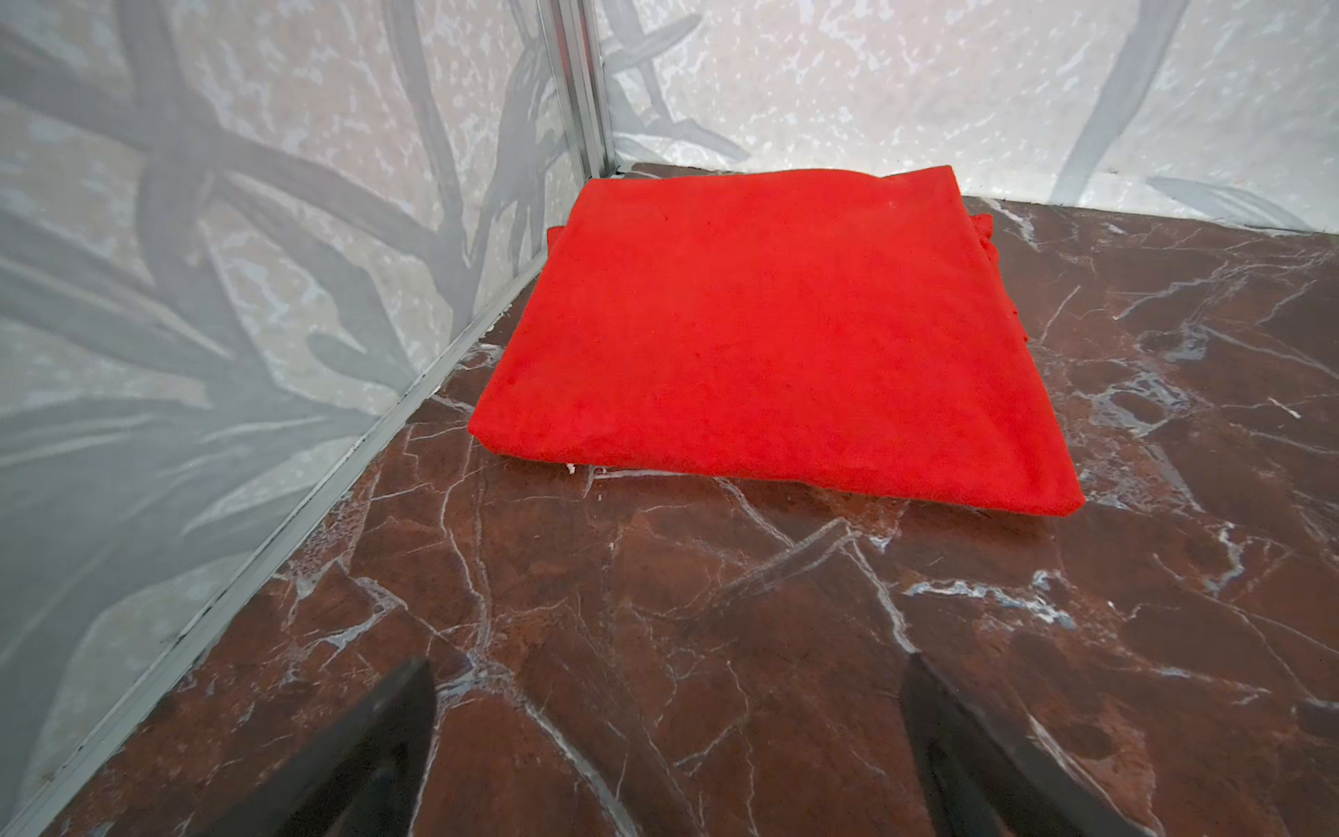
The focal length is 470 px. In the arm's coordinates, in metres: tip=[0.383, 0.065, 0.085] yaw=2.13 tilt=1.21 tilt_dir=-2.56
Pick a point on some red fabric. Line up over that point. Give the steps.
Red fabric: pixel (769, 326)
Going straight down, the gripper lands at: (683, 759)
Gap right in the picture ≈ 0.052 m
Gap up in the picture ≈ 0.170 m
Picture right, in the arm's axes = (cos(yaw), sin(yaw)) = (cos(2.13), sin(2.13)) = (-0.531, 0.848)
Picture up, in the arm's axes = (-sin(yaw), cos(yaw)) = (-0.848, -0.531)
Move = gap right * picture right + gap up * picture up = 0.052 * (-0.531, 0.848) + 0.170 * (-0.848, -0.531) = (-0.172, -0.046) m
Target = tip + move = (0.383, 0.065) + (-0.172, -0.046) = (0.211, 0.019) m
Length of the move = sqrt((-0.172)^2 + (-0.046)^2) = 0.178 m
Lined up already (within 0.02 m)? 0.178 >= 0.02, so no
